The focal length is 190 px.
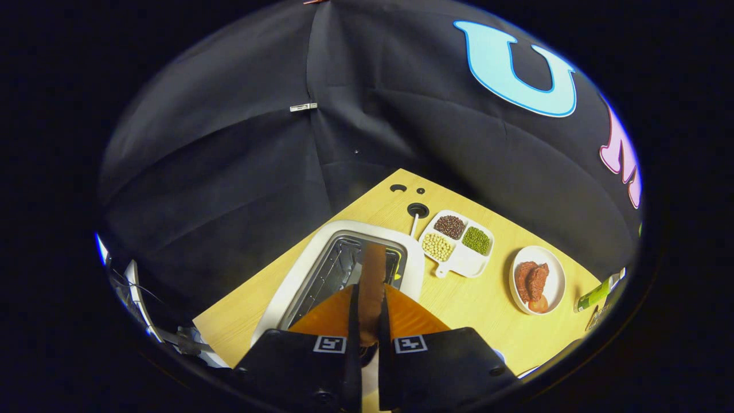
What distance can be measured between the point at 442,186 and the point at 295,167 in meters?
0.535

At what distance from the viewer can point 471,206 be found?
46.1cm

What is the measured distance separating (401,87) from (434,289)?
1.901 feet

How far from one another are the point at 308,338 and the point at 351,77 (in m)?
0.709

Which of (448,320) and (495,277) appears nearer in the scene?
(448,320)

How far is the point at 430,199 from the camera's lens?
473mm

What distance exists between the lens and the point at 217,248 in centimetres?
52.3

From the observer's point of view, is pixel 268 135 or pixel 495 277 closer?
pixel 495 277

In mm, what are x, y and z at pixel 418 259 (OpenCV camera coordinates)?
(45, 50, 170)

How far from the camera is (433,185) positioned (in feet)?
1.715

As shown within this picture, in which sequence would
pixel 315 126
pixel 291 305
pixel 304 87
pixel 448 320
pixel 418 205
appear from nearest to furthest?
1. pixel 291 305
2. pixel 448 320
3. pixel 418 205
4. pixel 304 87
5. pixel 315 126

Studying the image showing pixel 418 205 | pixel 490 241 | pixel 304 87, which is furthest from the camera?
pixel 304 87

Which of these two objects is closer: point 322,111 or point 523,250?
point 523,250

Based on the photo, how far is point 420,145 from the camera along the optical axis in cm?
52.6

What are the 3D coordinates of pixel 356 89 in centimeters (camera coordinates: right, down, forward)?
(-4.9, -47.6, 49.6)

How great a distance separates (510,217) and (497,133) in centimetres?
28.5

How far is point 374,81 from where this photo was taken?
0.441m

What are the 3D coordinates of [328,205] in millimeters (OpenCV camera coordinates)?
(-205, -49, 872)

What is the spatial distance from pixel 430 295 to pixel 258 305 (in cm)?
30.7

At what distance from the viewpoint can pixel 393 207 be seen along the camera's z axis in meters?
0.447

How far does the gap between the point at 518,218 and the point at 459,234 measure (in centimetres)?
26.1

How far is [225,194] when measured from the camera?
1.588 feet

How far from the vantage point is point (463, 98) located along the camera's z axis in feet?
1.121
